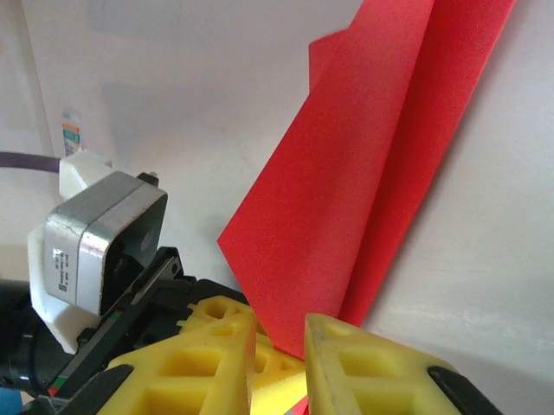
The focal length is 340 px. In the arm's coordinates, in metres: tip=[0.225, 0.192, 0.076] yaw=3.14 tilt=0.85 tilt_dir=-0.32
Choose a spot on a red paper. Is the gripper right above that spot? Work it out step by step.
Red paper: pixel (346, 191)
Going straight down, the gripper lands at: (398, 267)
Offset right in the picture ≈ -0.007 m
Offset up in the picture ≈ 0.033 m
Picture right, in the arm's axes = (cos(yaw), sin(yaw)) = (cos(3.14), sin(3.14)) = (-1.000, 0.002)
Picture up, in the arm's axes = (-sin(yaw), cos(yaw)) = (-0.002, -1.000)
Move = offset right * picture right + offset up * picture up = -0.007 * (-1.000, 0.002) + 0.033 * (-0.002, -1.000) = (0.007, -0.033) m
Goal = tip + move = (0.225, 0.192) + (0.007, -0.033) = (0.232, 0.159) m
Length of the move = sqrt(0.007^2 + (-0.033)^2) = 0.034 m
Lined up (within 0.02 m)? 0.034 >= 0.02, so no
